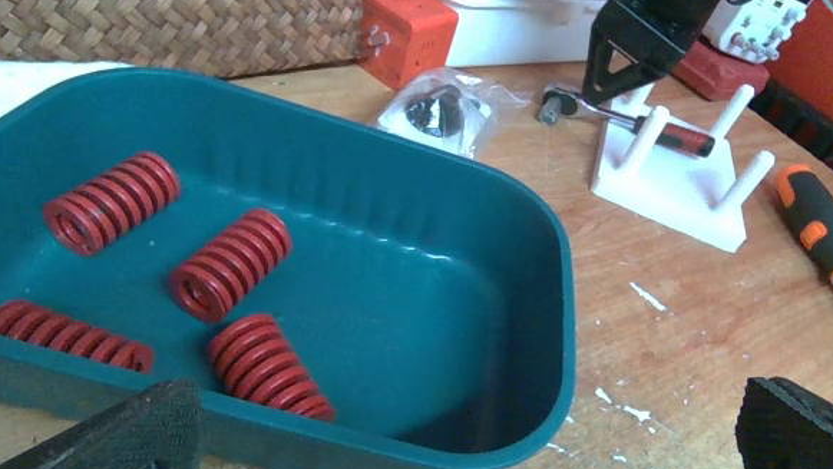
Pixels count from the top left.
Project the fingertip-to-tray at [422, 291] vector onto the approach axis: how long is it in centimeters?
18.0
Project the fingertip-to-wicker basket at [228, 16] vector onto the approach axis: how long is it in centimeters?
29.8
Project the fingertip-to-large red spring at [103, 208] vector onto the approach axis: how long is it in centimeters?
15.3
Which one, up or down in the camera frame, makes the tool point straight at the wicker basket?
up
Tell me if the wicker basket is further right than the fingers. Yes or no?
no
The large red spring at [103, 208] on the left side of the tool? Yes or no?
yes
Does reaching the tray at [422, 291] mean moving the hand left or right?
left
